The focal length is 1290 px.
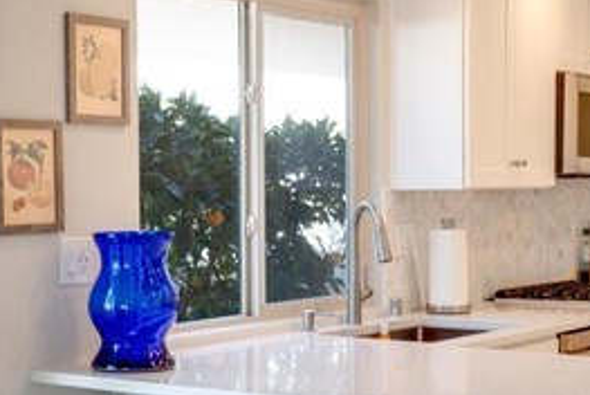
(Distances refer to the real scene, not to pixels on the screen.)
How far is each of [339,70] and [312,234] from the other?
602 millimetres

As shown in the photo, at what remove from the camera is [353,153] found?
15.4 feet

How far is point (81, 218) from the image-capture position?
3.46m

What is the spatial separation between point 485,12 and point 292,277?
117 centimetres

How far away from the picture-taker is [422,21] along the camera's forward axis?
4638 millimetres

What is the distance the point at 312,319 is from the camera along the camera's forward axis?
4.21 metres

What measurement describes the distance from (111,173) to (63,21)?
439 millimetres

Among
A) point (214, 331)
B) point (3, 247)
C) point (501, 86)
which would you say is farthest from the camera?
point (501, 86)

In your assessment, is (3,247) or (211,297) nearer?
(3,247)

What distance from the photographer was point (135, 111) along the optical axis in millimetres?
3640

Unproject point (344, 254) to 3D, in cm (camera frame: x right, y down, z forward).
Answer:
(18, 21, 466)

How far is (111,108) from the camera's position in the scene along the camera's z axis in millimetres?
3533

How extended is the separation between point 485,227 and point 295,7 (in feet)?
4.72

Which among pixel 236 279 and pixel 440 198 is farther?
pixel 440 198

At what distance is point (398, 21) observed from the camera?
468cm

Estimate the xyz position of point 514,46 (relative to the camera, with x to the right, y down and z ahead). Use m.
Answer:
(0.81, -0.55, 4.83)

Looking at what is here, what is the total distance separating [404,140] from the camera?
4699mm

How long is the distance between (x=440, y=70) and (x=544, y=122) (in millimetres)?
638

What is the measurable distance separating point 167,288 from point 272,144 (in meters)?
1.16

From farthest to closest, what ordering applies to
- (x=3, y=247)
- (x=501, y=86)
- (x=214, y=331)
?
(x=501, y=86) > (x=214, y=331) > (x=3, y=247)

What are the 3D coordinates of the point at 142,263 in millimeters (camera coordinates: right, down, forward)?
(-386, 167, 3252)

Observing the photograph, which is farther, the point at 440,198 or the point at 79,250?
the point at 440,198

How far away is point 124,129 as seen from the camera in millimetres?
3592
